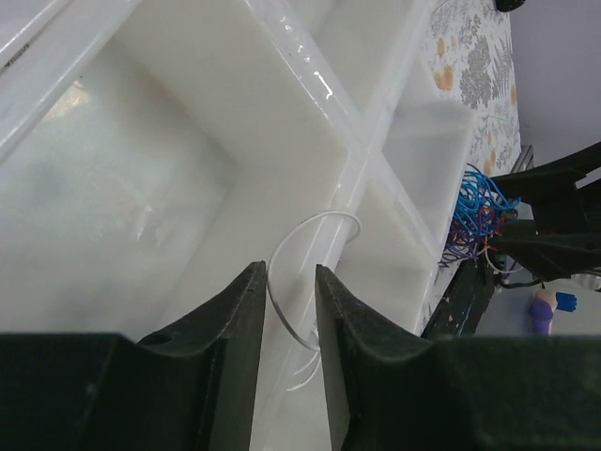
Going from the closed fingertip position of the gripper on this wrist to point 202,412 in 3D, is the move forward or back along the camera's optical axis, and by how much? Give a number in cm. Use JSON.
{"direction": "back", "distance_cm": 9.1}

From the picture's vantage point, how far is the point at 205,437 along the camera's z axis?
2.49 inches

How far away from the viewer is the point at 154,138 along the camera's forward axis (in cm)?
18.3

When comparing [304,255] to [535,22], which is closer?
[304,255]

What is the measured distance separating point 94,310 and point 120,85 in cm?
10.5

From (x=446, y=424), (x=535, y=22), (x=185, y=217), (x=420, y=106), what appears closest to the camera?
(x=446, y=424)

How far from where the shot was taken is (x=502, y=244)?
0.363 m

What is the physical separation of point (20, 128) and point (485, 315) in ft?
2.267

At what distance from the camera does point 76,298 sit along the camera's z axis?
0.161 metres

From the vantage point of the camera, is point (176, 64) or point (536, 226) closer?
point (176, 64)

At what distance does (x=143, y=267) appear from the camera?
182 mm

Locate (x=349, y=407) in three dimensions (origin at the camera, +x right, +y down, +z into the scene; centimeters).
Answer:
(1.0, 3.0, 6.2)

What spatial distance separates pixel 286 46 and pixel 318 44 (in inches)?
5.47

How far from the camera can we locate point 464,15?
489 millimetres

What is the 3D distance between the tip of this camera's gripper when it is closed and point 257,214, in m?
0.052

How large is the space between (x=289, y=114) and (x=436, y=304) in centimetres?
38.2

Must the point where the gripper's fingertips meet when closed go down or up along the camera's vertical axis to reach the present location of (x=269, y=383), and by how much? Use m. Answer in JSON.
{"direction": "down", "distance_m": 0.044}

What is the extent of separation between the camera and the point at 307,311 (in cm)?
15.8

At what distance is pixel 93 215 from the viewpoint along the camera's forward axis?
0.164 metres

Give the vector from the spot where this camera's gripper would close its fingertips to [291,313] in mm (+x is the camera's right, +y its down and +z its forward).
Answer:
(1, 18, 6)

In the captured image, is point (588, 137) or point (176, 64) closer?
point (176, 64)

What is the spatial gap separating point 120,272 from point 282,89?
112 millimetres

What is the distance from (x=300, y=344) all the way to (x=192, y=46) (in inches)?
5.12

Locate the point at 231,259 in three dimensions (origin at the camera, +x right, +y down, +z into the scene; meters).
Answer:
(-0.031, 0.016, 0.187)

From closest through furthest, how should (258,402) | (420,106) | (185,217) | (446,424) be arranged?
(446,424), (258,402), (185,217), (420,106)

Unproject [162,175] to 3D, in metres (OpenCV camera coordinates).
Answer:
(-0.066, -0.027, 0.188)

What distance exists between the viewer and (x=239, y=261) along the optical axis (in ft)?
0.601
